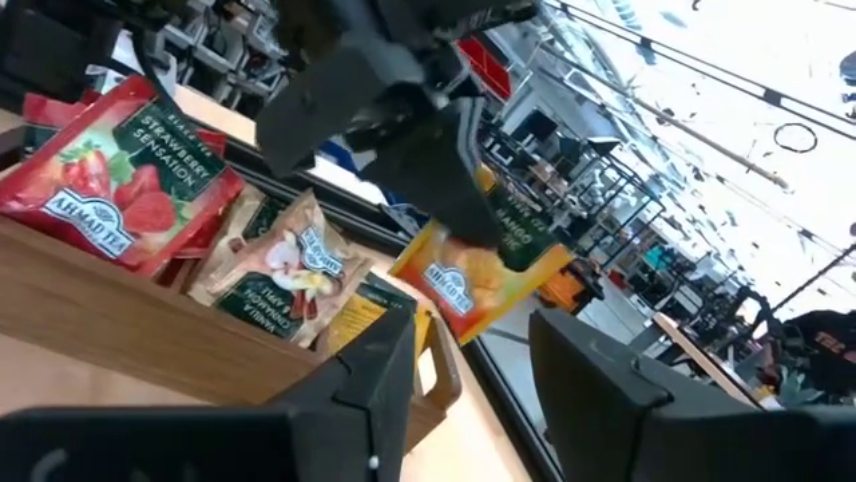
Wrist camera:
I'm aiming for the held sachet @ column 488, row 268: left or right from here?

Right for the held sachet @ column 488, row 268.

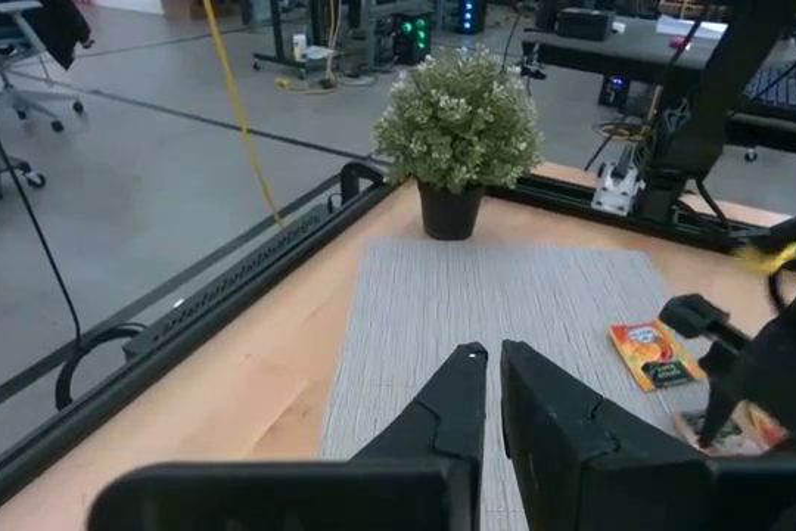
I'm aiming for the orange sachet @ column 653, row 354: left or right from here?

Right for the orange sachet @ column 653, row 354.

